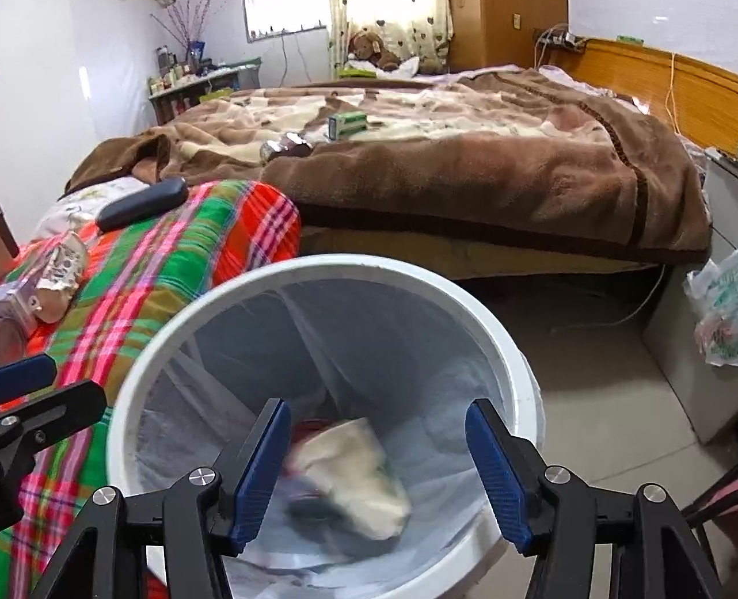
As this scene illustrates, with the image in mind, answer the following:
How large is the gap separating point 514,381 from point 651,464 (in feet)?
2.373

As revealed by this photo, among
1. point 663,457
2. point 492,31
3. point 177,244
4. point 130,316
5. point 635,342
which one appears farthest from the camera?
point 492,31

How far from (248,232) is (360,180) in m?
0.230

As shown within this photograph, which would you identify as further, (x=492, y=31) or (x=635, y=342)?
(x=492, y=31)

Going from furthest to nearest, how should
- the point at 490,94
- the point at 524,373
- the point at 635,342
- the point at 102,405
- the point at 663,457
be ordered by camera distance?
the point at 490,94 > the point at 635,342 > the point at 663,457 > the point at 524,373 > the point at 102,405

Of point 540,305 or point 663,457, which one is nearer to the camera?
point 663,457

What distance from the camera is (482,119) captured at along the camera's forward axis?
0.886m

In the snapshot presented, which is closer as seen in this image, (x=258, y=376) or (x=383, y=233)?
(x=258, y=376)

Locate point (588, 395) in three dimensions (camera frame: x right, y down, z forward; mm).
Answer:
(512, 217, 692)

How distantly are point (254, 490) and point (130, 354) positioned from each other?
7.54 inches

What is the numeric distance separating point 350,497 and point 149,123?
266.5 cm

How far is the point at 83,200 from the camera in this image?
66.8 cm

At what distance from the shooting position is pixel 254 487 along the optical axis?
0.076 m

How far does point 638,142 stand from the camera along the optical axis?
61.2 centimetres

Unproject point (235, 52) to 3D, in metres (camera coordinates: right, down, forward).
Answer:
(-1.013, -1.894, 2.078)

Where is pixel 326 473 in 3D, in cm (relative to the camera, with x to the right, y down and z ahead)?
(-3.1, 12.7, 23.6)

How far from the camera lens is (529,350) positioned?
809mm

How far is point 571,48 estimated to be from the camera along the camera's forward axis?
1211 mm

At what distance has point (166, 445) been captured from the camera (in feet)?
0.623

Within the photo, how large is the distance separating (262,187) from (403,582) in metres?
0.508

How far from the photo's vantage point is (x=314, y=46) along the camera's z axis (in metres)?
2.126

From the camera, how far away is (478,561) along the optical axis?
0.334 ft

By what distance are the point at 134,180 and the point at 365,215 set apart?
68.1 centimetres
